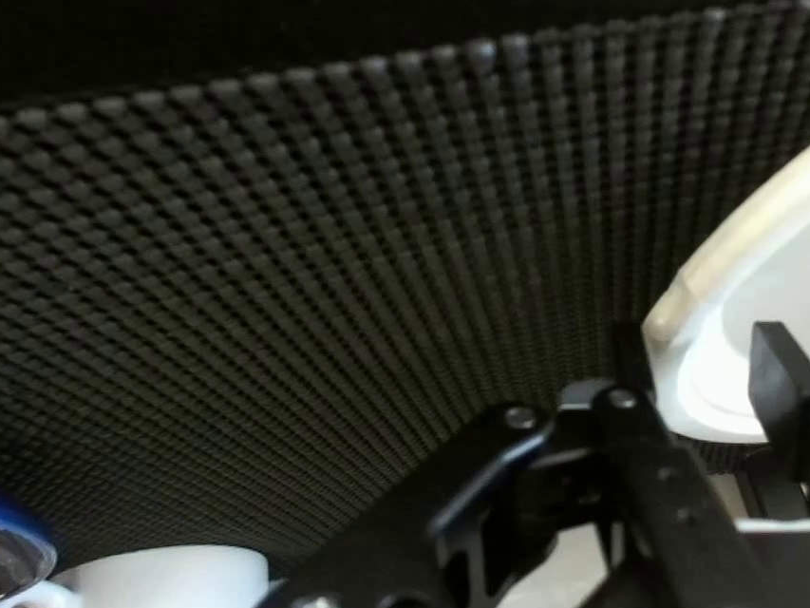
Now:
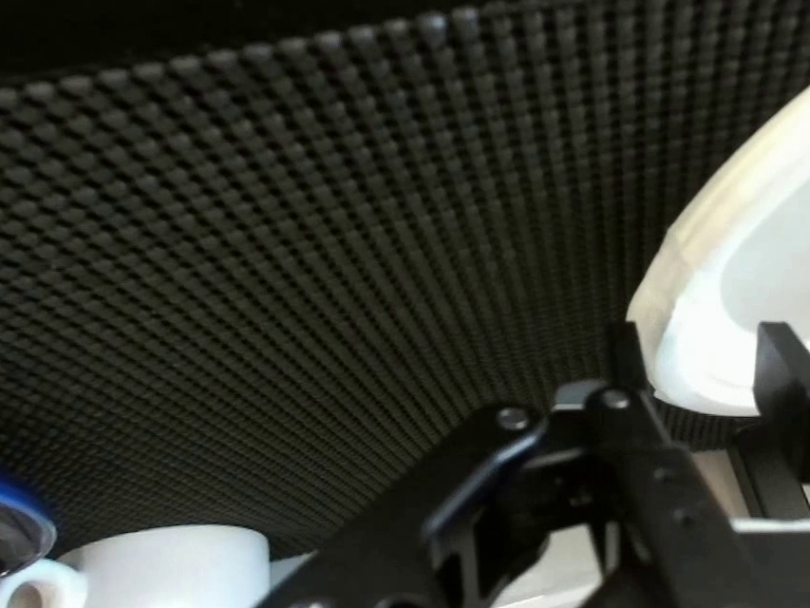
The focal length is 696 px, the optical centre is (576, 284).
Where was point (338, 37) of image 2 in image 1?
[383, 62]
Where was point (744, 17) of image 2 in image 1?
[795, 49]
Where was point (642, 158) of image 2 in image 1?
[677, 187]
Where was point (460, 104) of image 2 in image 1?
[500, 131]
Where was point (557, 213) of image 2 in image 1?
[588, 240]
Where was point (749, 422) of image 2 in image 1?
[757, 447]
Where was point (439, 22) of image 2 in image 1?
[488, 48]
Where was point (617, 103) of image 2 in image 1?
[659, 132]
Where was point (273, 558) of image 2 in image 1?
[272, 578]
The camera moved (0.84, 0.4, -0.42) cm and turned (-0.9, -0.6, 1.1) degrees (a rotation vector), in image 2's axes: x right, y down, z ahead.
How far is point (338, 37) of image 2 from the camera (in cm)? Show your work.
Match in image 1: (383, 62)
Lens distortion: small
Corrected for the turn = (383, 62) rotated by (0.9, 0.6, -1.1) degrees = (386, 54)
Shift in x = 386 - 338 = 48 px
Pixels from centre = 386 - 576 = -190 px
Depth = (focal length · move right - pixels from centre · move ahead) / shift = (696 · 0.84 - (-190) · (-0.42)) / 48 = (584.64 - 79.8) / 48 = 504.84 / 48 = 10.5 cm
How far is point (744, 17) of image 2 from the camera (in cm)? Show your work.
Match in image 1: (795, 49)
Lens distortion: small
Corrected for the turn = (795, 49) rotated by (0.9, 0.6, -1.1) degrees = (800, 32)
Shift in x = 800 - 744 = 56 px
Pixels from centre = 800 - 576 = 224 px
Depth = (focal length · move right - pixels from centre · move ahead) / shift = (696 · 0.84 - 224 · (-0.42)) / 56 = (584.64 - (-94.08)) / 56 = 678.72 / 56 = 12.1 cm
